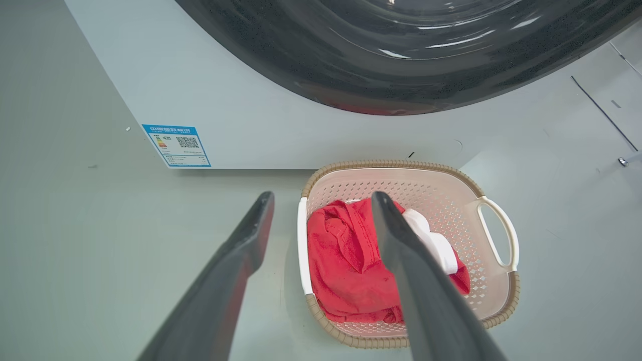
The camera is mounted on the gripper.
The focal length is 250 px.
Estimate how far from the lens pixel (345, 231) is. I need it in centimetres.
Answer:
Approximately 31.0 cm
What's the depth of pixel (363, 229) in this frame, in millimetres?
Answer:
Approximately 316 mm
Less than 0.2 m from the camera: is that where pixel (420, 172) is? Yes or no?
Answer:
No
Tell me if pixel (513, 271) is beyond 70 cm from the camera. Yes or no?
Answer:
No
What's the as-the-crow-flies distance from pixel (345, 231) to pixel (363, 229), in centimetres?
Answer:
Approximately 2.5 cm
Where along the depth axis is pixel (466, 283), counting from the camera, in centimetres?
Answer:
Approximately 30.8 cm
